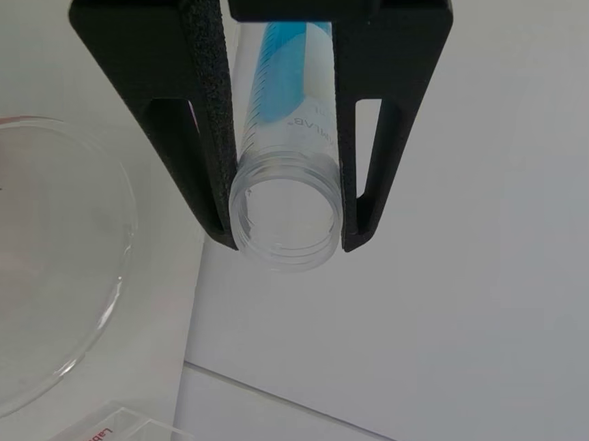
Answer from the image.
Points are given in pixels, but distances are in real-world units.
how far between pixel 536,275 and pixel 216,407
Somewhere around 12.1 in.
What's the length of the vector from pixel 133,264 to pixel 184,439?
7.5 in
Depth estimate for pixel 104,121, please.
Its depth is about 11.5 in.
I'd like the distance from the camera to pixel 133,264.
The camera is 14.0 in from pixel 133,264.
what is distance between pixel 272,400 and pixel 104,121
About 10.6 in apart.
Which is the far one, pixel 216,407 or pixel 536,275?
Pixel 216,407 is further.
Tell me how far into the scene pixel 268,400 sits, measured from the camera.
Approximately 15.8 in.
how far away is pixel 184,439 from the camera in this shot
I'd estimate 16.9 in.
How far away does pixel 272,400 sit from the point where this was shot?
Maybe 15.7 in.
